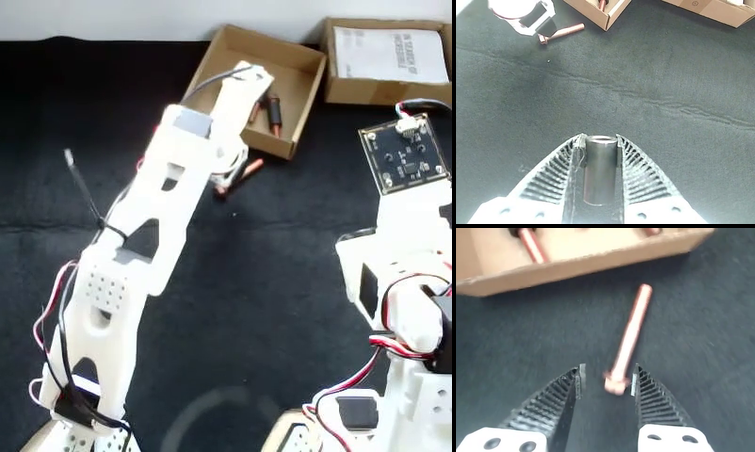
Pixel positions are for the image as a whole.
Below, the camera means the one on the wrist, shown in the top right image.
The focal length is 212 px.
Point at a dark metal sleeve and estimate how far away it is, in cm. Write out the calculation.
Location: (599, 174)
Edges: (584, 170), (615, 171)
Apparent size = √((615 − 584)² + (171 − 170)²) = 31 px
Real size ≈ 2.0 cm
Depth = focal length × real size ÷ apparent size = 212 × 2.0 ÷ 31 = 13.7 cm
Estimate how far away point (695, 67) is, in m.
0.38
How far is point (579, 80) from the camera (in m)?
0.34
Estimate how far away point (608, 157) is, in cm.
13.1
